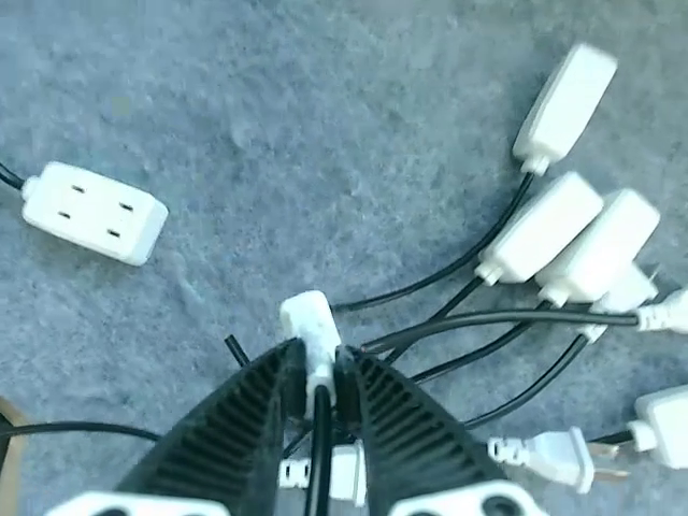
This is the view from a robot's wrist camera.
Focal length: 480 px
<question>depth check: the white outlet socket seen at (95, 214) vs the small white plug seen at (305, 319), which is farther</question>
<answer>white outlet socket</answer>
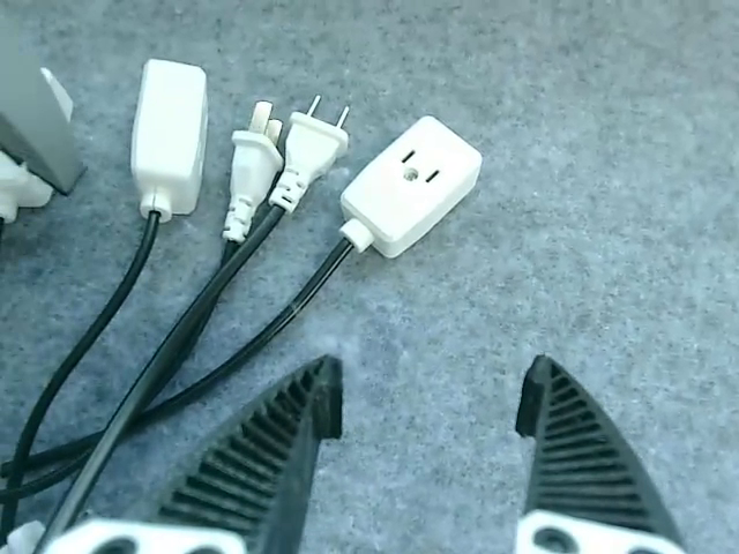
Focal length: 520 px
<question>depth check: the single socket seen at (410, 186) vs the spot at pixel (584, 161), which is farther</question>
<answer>spot at pixel (584, 161)</answer>
